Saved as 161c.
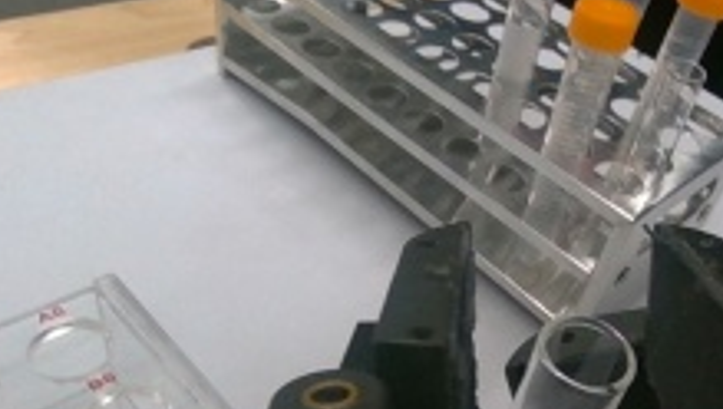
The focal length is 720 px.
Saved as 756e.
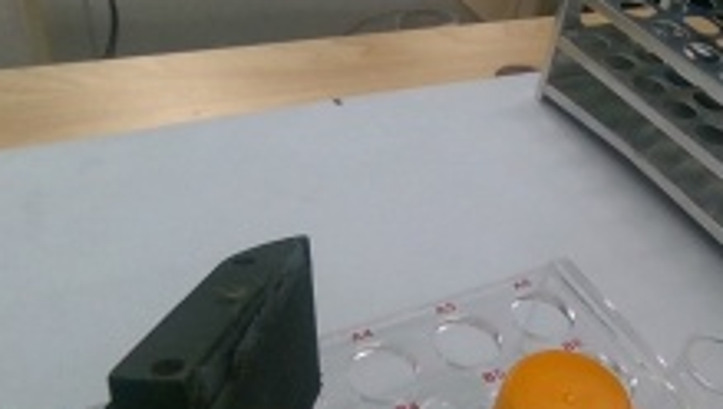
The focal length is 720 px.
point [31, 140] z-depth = 377 mm
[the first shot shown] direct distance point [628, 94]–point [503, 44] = 60 mm
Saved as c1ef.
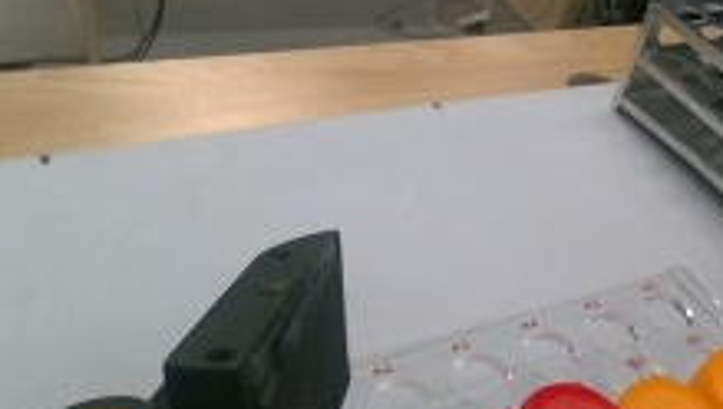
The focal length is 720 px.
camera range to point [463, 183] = 371 mm
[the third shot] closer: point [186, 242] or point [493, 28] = Point [186, 242]
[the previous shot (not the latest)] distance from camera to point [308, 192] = 332 mm
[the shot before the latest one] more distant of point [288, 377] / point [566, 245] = Point [566, 245]
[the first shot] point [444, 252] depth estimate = 104 mm
